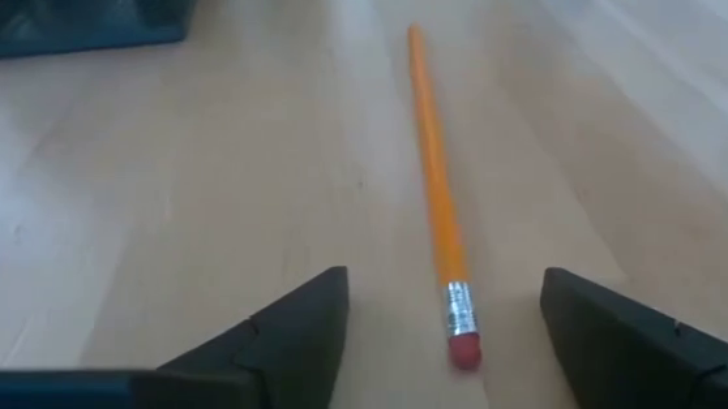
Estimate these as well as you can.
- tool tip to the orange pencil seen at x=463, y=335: 14 millimeters
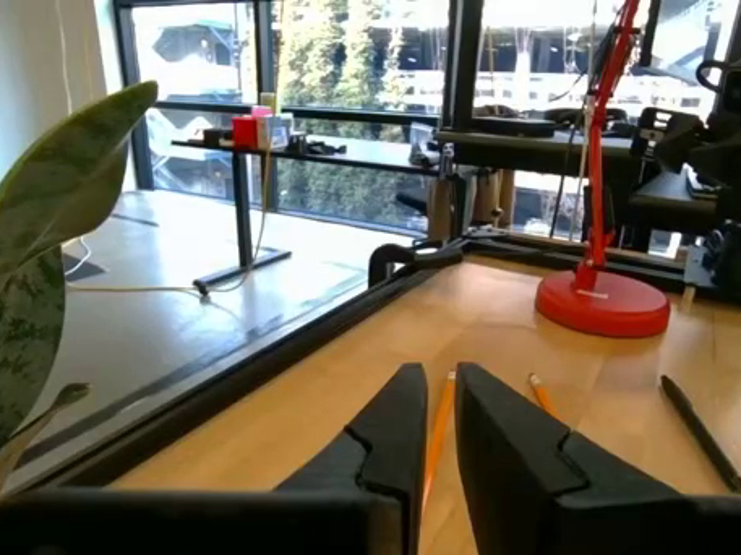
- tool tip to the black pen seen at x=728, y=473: 355 millimeters
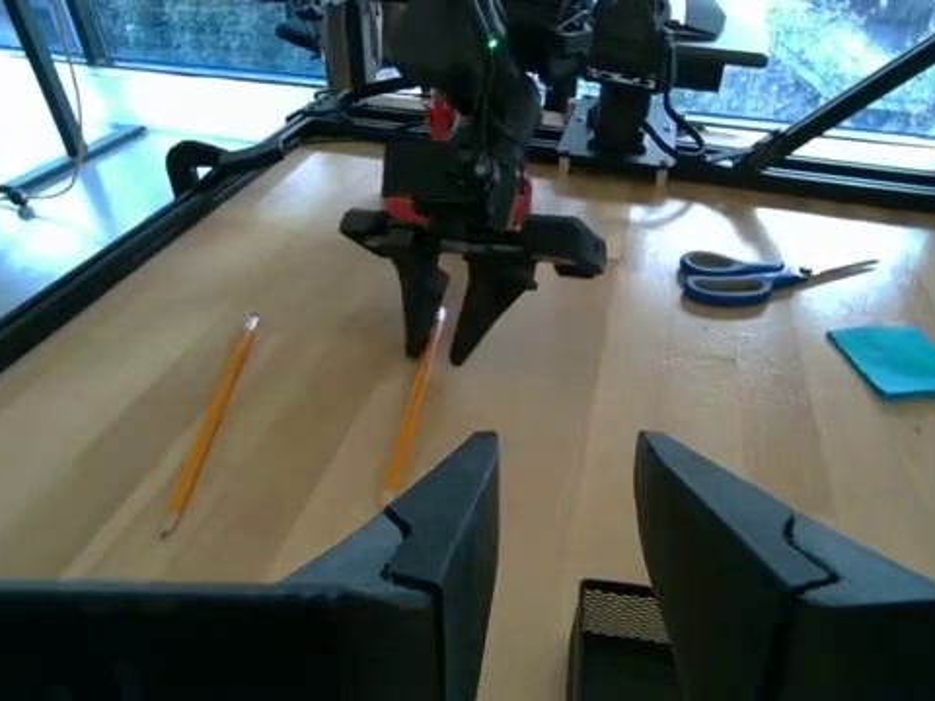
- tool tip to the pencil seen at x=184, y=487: 310 millimeters
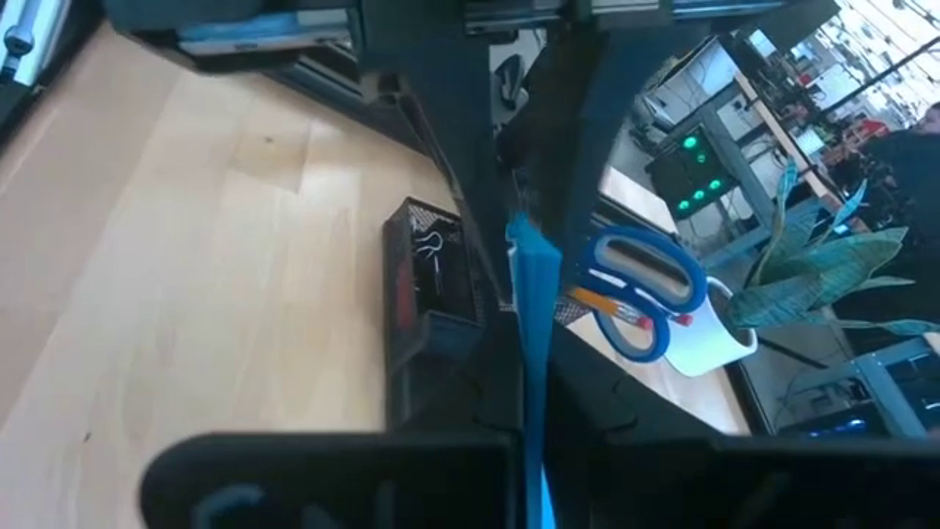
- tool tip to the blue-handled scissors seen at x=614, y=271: 167 millimeters
